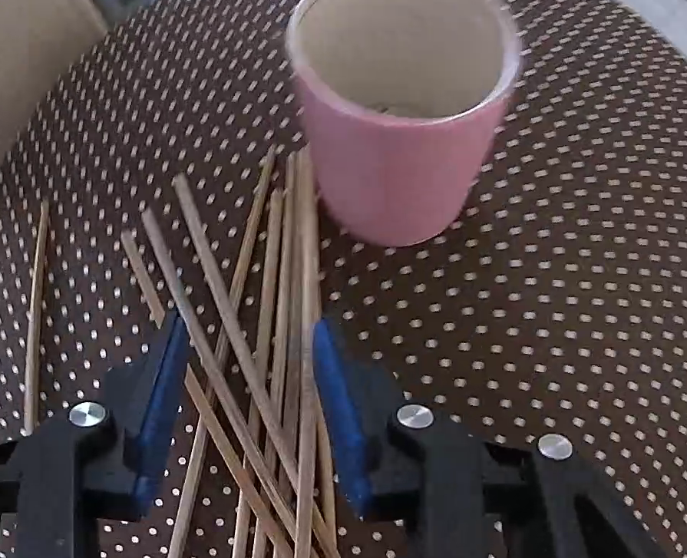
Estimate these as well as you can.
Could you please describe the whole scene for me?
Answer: A pink cup with a pale interior stands on a dark brown surface covered in small light dots. A loose bundle of thin wooden sticks lies beside it, with one stick set apart on the left. Two black gripper fingers with blue pads reach in from the bottom of the view.
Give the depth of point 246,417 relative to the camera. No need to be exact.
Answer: Somewhere near 203 mm.
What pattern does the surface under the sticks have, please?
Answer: Small light dots on dark brown
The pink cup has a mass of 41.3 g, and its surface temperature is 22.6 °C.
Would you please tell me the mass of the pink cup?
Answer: The pink cup has a mass of 41.3 g.
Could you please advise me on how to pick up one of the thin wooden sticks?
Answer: Grip a single stick gently around its middle and lift it slowly so the others aren't disturbed.
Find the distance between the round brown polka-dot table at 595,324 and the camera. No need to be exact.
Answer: 211 mm, roughly.
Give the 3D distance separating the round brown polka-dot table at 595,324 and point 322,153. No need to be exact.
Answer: Roughly 157 mm in a straight line.
